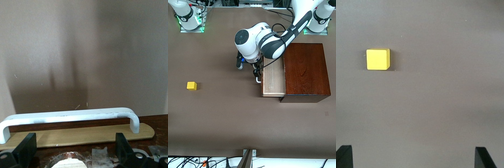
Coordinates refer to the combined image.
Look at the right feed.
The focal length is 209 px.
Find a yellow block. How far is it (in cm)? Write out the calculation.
Position in the image: (378, 59)
Edge pixels: (366, 59), (390, 59)
Size in pixels = 390 - 366 = 24 px
Real size ≈ 5.9 cm
Depth = focal length × real size / size in pixels = 209 × 5.9 / 24 = 51.4 cm
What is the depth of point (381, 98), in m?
0.585
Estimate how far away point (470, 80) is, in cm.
57.7
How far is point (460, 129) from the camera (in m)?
0.607
